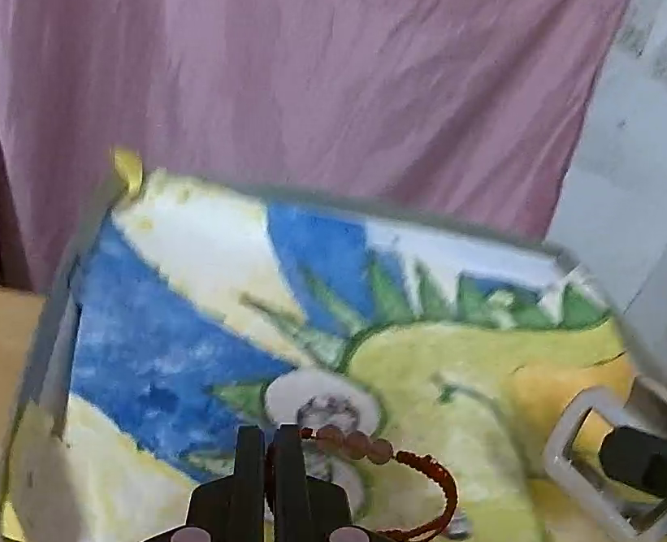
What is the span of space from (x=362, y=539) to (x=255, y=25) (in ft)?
2.25

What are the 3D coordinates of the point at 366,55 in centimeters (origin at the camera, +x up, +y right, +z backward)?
(30.3, 5.4, -65.8)

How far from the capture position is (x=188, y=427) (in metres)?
0.19

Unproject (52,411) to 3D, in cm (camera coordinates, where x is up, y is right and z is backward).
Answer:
(-5.0, -10.0, -15.4)

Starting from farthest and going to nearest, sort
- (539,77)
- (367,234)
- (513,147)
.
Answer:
(513,147), (539,77), (367,234)

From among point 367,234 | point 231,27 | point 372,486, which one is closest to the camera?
point 372,486

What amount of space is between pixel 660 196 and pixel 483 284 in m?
0.89

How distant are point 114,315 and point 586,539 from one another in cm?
24.7

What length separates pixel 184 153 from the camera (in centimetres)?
73.7

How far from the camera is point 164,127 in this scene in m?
0.71

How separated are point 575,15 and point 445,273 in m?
0.59

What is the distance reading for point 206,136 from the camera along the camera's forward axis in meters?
0.72

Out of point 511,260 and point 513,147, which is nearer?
point 511,260

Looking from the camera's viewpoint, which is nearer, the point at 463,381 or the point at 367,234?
the point at 463,381

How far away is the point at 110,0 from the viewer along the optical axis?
1.855ft

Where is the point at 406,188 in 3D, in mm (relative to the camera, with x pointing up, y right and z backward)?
(134, 120, -797)

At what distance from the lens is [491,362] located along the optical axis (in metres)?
0.29

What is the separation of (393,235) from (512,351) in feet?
0.37

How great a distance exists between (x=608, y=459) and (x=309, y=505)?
117 millimetres

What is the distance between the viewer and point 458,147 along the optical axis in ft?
2.52

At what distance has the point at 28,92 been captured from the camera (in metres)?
0.54

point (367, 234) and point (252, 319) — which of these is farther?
point (367, 234)

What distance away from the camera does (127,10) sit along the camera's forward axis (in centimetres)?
58.7
